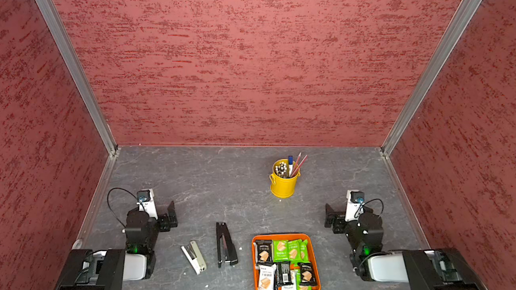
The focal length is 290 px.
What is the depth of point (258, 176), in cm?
115.3
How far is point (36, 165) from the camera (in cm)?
80.6
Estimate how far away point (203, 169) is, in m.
1.156
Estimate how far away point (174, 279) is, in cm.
87.9
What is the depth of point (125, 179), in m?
1.125
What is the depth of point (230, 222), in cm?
100.1
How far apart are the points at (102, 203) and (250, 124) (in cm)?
64.6
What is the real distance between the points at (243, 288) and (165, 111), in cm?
71.1
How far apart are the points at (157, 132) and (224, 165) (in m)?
0.322
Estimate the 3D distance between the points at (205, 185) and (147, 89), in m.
0.413
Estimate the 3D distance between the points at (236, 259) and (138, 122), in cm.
68.3
